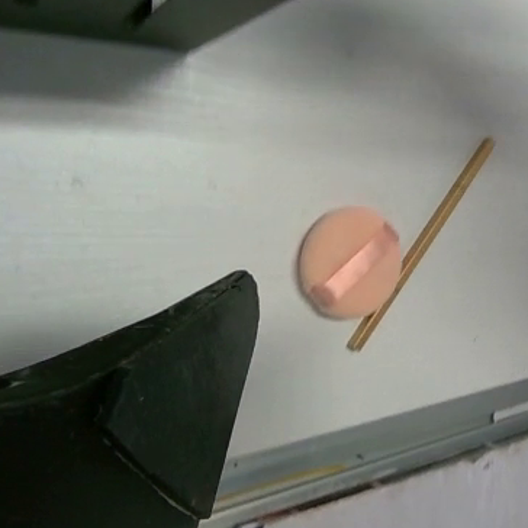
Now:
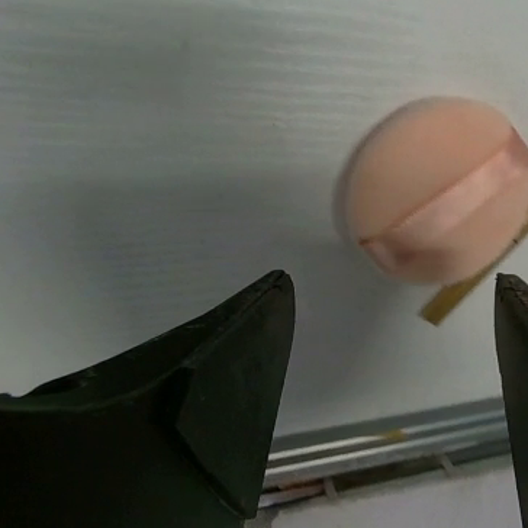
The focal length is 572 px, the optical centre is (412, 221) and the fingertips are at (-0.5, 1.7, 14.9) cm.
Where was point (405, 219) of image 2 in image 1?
[335, 274]
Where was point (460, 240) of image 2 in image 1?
[367, 286]
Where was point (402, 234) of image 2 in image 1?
[335, 282]
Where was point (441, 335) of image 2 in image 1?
[361, 362]
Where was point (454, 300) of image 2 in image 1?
[369, 331]
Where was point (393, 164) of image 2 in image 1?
[325, 242]
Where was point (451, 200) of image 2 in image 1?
[359, 261]
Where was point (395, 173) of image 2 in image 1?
[326, 247]
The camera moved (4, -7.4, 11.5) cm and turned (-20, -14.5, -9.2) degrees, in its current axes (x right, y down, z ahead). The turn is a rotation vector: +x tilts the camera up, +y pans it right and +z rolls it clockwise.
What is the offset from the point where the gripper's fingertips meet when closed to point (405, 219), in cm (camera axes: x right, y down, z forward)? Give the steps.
In image 1: (335, 274)
Lens distortion: small
With the camera's turn undone = (335, 274) rotated by (20, 14.5, 9.2) degrees = (490, 69)
Disparity in y = 69 - 219 = -150 px
Pixels from centre = 69 - 221 = -152 px
Depth = (focal length · move down - pixels from centre · move ahead) / disparity = (572 · (-7.4) - (-152) · 11.5) / (-150) = (-4232.8 - (-1748)) / (-150) = -2484.8 / (-150) = 16.6 cm
Right of the camera = (x - centre x) · depth / focal length = (405 - 412) · 16.6 / 572 = -0.2 cm
Down from the camera = (y - centre y) · depth / focal length = (219 - 221) · 16.6 / 572 = -0.1 cm
Offset = (right, down, depth) - fingertips = (-0.2, -0.1, 16.6) - (-0.5, 1.7, 14.9) = (0.3, -1.8, 1.7) cm
If I closed now, would that point be between the fingertips? no
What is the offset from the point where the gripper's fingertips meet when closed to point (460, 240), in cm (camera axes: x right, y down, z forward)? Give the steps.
In image 1: (367, 286)
Lens distortion: small
With the camera's turn undone = (367, 286) rotated by (20, 14.5, 9.2) degrees = (521, 87)
Disparity in y = 87 - 240 = -153 px
Pixels from centre = 87 - 221 = -134 px
Depth = (focal length · move down - pixels from centre · move ahead) / disparity = (572 · (-7.4) - (-134) · 11.5) / (-153) = (-4232.8 - (-1541)) / (-153) = -2691.8 / (-153) = 17.6 cm
Right of the camera = (x - centre x) · depth / focal length = (460 - 412) · 17.6 / 572 = 1.5 cm
Down from the camera = (y - centre y) · depth / focal length = (240 - 221) · 17.6 / 572 = 0.6 cm
Offset = (right, down, depth) - fingertips = (1.5, 0.6, 17.6) - (-0.5, 1.7, 14.9) = (2.0, -1.1, 2.7) cm
If I closed now, would that point be between the fingertips? no
